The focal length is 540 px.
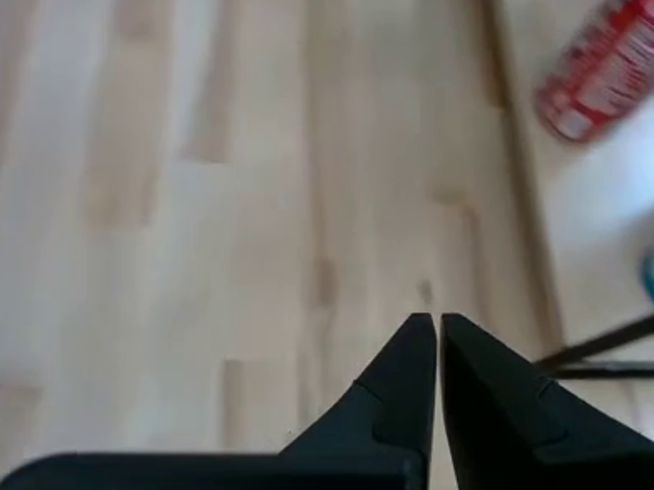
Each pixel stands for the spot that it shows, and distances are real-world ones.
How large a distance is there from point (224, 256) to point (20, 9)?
220mm

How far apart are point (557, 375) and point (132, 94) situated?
338 millimetres

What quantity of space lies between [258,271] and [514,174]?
0.695 feet

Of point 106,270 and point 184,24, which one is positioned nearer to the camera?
point 106,270

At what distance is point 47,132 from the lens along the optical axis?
0.353 m

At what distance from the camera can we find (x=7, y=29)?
378mm

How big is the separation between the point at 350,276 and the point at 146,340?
0.124 m

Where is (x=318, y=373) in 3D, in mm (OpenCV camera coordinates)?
(-4, 75, 323)

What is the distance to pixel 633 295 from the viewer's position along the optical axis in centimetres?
33.4

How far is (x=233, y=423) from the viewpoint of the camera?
0.304m

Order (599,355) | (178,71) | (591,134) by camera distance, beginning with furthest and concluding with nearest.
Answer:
(178,71)
(591,134)
(599,355)

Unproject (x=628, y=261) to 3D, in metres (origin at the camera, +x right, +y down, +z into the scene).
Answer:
(0.203, 0.011, 0.344)

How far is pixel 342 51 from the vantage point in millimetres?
427

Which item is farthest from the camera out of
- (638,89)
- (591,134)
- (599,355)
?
(591,134)

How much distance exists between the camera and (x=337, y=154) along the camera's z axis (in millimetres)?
387

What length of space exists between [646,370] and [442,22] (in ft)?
1.070

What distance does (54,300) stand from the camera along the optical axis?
313mm

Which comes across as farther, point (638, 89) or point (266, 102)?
point (266, 102)

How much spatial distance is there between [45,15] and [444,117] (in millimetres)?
286

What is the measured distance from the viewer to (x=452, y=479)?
31.1cm

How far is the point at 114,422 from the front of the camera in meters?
0.294

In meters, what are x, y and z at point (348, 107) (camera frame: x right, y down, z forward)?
(0.017, -0.102, 0.406)

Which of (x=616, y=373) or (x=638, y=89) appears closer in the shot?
(x=638, y=89)
